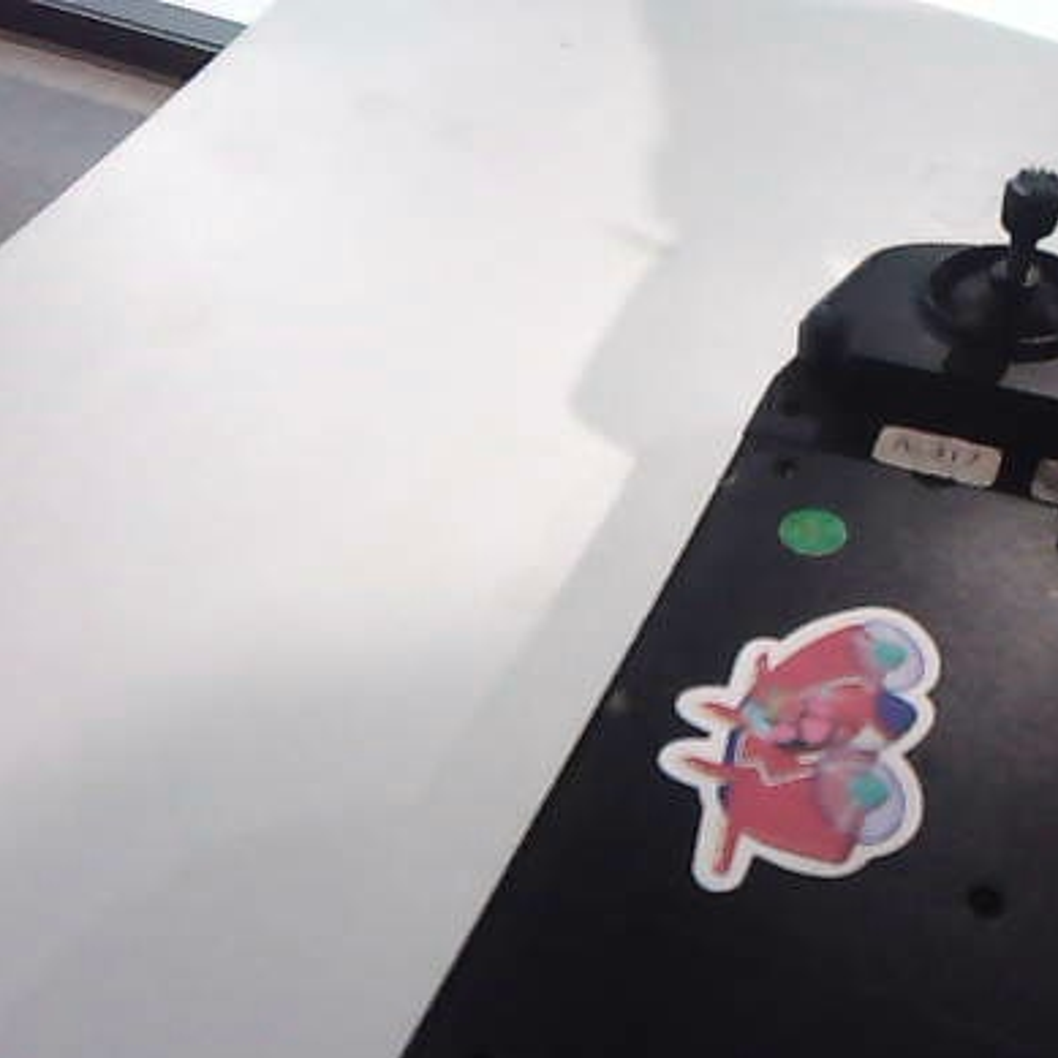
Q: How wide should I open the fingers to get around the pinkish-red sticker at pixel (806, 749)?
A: ~3.4 centimeters
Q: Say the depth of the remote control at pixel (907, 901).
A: ~14.7 centimeters
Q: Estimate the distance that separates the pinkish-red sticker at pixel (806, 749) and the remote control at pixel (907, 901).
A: ~2.5 centimeters
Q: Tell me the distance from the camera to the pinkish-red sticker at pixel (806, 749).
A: ~16.1 centimeters
